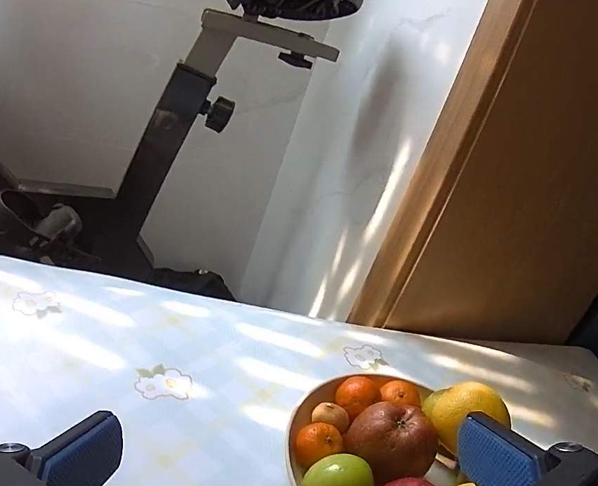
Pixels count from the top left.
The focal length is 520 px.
The camera is separated from the spot at pixel (391, 380) by forty-four centimetres.
From the lens, the spot at pixel (114, 253) is about eighty-three centimetres away.
Seen from the camera, the spot at pixel (291, 461) lies at a depth of thirty-four centimetres.
